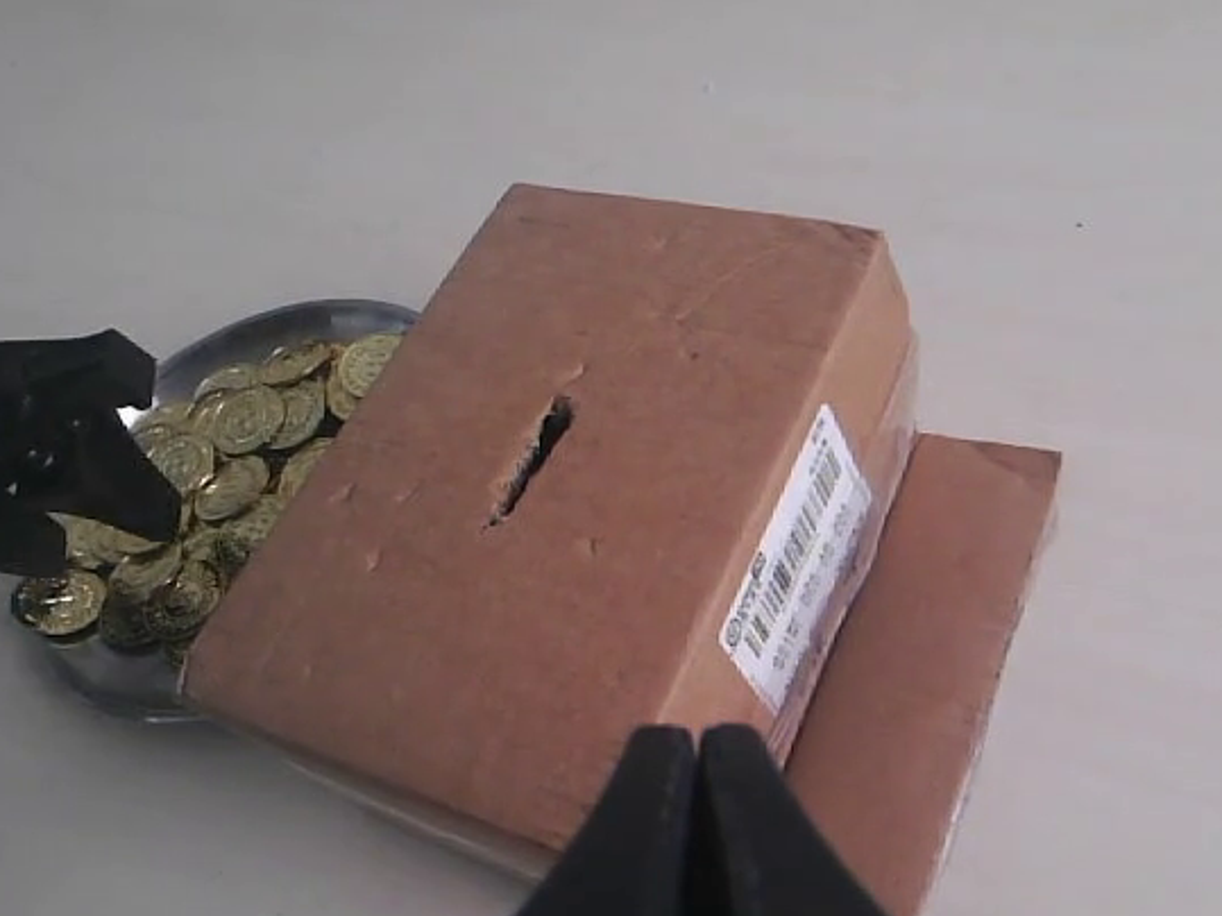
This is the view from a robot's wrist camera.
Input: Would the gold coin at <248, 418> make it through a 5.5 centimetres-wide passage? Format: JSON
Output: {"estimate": true}
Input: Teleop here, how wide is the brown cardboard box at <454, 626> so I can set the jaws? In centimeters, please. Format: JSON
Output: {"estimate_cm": 15.3}
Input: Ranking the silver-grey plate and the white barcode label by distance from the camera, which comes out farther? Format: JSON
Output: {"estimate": "silver-grey plate"}
